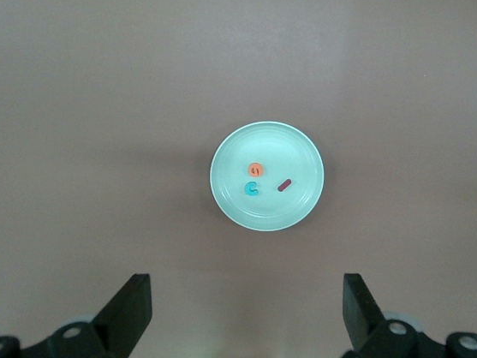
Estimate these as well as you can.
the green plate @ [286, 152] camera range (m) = 0.59
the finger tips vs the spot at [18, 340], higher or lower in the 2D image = higher
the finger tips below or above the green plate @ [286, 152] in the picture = below
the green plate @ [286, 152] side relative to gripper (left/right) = right
